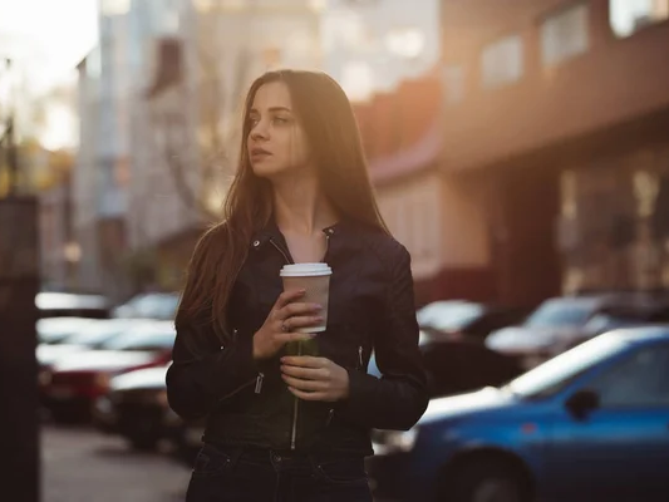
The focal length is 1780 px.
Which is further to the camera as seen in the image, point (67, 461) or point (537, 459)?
point (67, 461)

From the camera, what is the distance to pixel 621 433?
12.2 metres

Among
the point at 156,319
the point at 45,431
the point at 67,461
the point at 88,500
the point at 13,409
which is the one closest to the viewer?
the point at 13,409

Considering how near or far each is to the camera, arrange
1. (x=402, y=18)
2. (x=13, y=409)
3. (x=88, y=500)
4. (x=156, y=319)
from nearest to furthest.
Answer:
(x=13, y=409), (x=88, y=500), (x=156, y=319), (x=402, y=18)

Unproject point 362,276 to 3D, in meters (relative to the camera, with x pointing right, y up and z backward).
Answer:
(0.07, -0.06, -4.22)

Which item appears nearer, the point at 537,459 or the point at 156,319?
the point at 537,459

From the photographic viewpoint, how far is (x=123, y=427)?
21.8 meters

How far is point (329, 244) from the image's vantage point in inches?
169

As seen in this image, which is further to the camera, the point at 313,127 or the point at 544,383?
the point at 544,383

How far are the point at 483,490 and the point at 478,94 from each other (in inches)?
1282

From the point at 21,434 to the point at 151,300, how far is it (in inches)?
1582

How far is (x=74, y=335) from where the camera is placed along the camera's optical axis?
118 ft

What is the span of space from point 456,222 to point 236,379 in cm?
5003

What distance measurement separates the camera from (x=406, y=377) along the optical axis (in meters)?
4.27

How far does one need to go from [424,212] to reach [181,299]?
52.5 metres

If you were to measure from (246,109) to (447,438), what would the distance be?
27.9ft

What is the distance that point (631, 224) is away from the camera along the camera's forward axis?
126ft

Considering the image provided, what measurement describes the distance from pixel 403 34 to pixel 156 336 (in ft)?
178

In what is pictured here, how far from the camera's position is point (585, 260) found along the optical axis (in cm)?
4164

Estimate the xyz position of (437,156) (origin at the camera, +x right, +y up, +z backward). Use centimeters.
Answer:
(312, 287, -5387)

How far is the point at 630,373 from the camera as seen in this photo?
12510 millimetres

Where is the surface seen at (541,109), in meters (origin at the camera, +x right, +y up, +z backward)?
(4.57, 3.11, -39.19)

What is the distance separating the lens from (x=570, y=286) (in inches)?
1700
